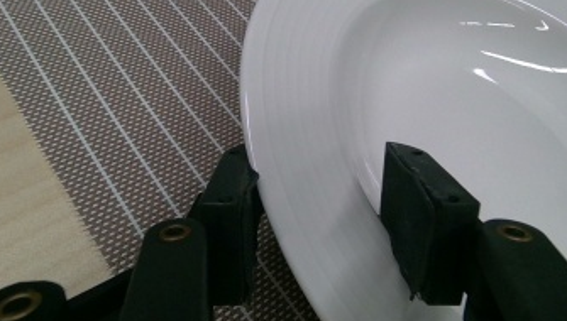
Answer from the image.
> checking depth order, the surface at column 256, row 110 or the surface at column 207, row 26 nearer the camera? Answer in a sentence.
Comparing the surface at column 256, row 110 with the surface at column 207, row 26, the nearer to the camera is the surface at column 256, row 110.
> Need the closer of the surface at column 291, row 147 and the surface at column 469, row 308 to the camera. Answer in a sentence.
Checking the surface at column 291, row 147 against the surface at column 469, row 308, the one with less depth is the surface at column 469, row 308.
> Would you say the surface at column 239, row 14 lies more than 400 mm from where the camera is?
Nope.
